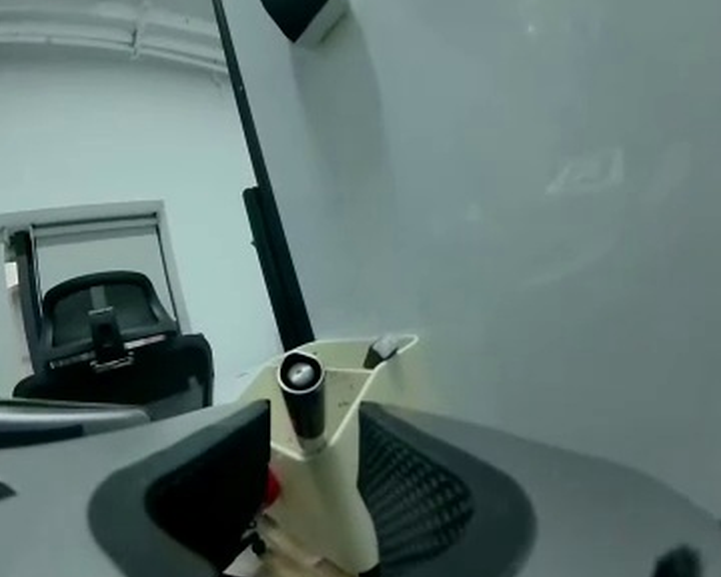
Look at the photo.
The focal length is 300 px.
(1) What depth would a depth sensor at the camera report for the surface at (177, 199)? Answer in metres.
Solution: 1.51m
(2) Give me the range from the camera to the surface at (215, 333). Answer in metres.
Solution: 1.59m
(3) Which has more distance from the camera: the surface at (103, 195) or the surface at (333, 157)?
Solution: the surface at (103, 195)
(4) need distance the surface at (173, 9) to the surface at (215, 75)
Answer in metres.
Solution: 0.61m
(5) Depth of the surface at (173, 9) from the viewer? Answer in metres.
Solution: 1.15m
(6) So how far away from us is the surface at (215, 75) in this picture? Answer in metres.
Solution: 1.75m
